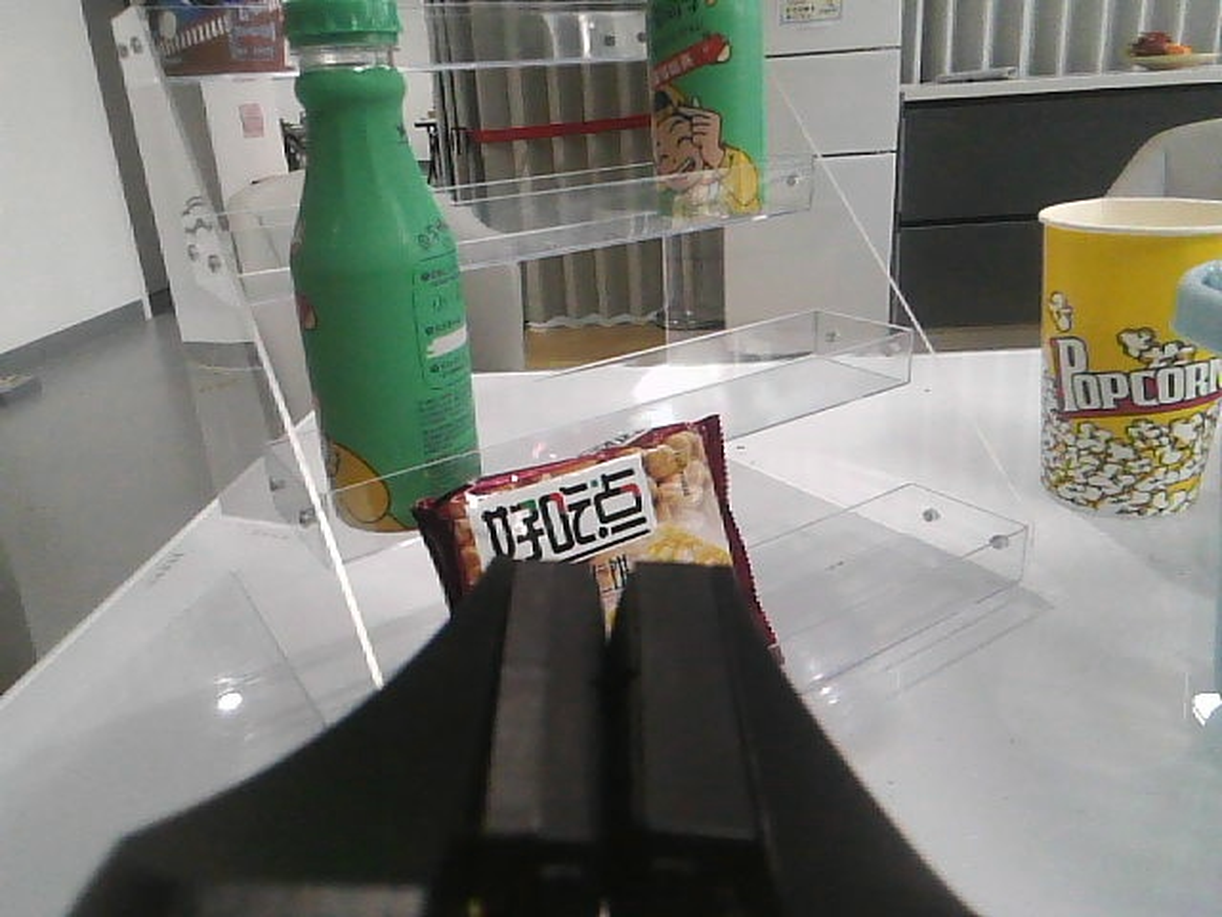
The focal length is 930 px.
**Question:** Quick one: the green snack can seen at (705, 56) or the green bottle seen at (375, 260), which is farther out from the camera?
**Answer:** the green snack can

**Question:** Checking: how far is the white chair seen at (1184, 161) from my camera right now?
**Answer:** 154.8 cm

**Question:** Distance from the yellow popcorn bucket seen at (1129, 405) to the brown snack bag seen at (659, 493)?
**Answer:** 31.9 cm

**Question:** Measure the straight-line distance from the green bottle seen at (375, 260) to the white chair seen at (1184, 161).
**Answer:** 161.7 cm

